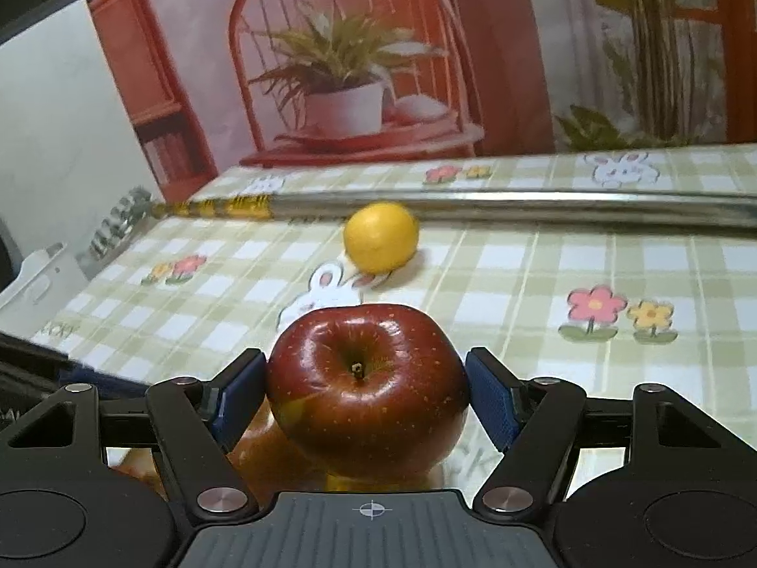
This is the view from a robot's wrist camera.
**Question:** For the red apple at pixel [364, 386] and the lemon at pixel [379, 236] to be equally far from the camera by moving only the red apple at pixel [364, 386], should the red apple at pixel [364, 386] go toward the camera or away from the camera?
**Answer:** away from the camera

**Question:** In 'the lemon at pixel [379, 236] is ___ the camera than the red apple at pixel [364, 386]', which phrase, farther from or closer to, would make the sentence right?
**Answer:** farther from

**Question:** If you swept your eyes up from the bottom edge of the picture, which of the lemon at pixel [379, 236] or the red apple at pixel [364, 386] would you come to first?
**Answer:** the red apple

